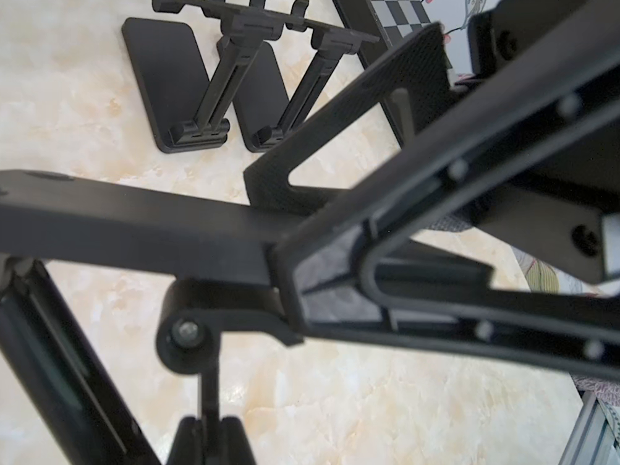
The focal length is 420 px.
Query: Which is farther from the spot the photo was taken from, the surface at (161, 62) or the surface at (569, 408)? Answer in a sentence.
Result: Of the surface at (161, 62) and the surface at (569, 408), the one farther from the camera is the surface at (569, 408).
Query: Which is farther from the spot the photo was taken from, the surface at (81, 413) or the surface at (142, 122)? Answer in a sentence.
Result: Of the surface at (81, 413) and the surface at (142, 122), the one farther from the camera is the surface at (142, 122).
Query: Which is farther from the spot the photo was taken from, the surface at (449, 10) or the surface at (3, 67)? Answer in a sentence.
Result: Of the surface at (449, 10) and the surface at (3, 67), the one farther from the camera is the surface at (449, 10).
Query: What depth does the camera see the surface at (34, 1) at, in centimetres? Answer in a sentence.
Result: Looking through the camera, the surface at (34, 1) is about 26.7 centimeters away.
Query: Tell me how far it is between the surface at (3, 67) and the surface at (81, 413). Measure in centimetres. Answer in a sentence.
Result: The direct distance between the surface at (3, 67) and the surface at (81, 413) works out to 26.2 centimeters.
